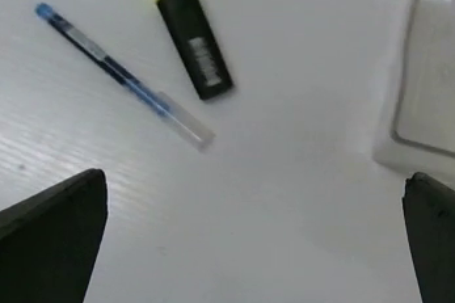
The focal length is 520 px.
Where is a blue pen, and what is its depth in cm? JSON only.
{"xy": [159, 101], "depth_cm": 32.6}
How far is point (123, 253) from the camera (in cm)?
30.3
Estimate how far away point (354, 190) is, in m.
0.326
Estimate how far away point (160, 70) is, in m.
0.334
